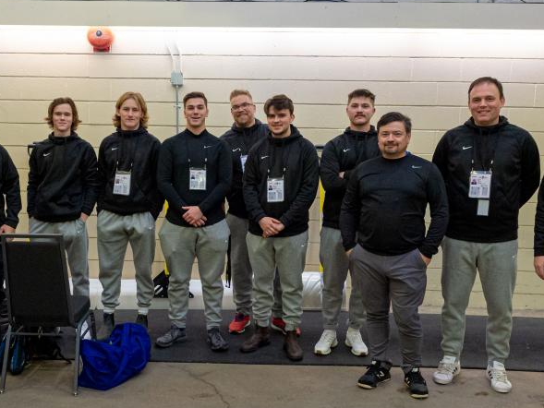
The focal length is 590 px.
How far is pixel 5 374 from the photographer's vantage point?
296 centimetres

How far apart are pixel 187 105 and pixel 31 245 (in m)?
1.28

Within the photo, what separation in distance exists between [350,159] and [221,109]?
156 cm

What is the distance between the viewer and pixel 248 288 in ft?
13.3

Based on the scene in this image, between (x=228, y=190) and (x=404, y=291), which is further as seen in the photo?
(x=228, y=190)

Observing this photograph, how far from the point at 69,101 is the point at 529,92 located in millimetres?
3438

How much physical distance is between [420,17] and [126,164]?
2470 mm

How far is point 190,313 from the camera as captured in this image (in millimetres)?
4500

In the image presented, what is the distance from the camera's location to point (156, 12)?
4.50 m

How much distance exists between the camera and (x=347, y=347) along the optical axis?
3763 millimetres

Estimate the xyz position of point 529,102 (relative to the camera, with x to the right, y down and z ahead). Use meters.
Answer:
(1.98, -0.78, 4.75)

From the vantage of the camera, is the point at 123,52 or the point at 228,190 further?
the point at 123,52

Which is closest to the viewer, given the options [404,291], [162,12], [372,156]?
[404,291]

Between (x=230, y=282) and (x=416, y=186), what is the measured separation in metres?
2.21

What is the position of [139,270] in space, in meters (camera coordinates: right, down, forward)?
(-0.88, 0.45, 3.88)

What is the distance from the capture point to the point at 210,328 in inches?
147

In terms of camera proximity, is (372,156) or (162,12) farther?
(162,12)

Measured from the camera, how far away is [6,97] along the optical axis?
4637 millimetres

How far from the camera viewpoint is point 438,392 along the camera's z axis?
3.17m

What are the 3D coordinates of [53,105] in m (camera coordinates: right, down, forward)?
(-1.40, -0.63, 3.69)

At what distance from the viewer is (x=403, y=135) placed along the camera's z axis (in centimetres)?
298

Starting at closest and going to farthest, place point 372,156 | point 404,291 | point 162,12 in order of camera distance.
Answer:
point 404,291 < point 372,156 < point 162,12

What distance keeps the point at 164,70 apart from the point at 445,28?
2162 millimetres
